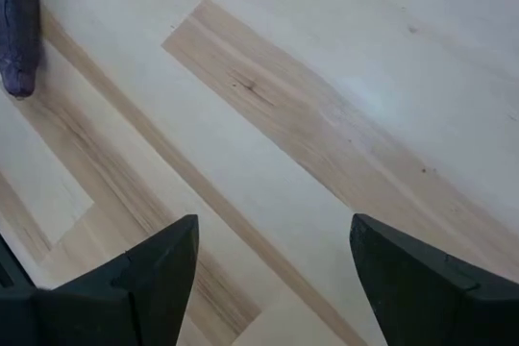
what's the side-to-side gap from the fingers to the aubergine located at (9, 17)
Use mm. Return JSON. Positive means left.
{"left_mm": 148}
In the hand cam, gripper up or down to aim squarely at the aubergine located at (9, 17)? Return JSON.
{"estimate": "up"}
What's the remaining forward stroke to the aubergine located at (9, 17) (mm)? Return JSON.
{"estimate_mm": 101}
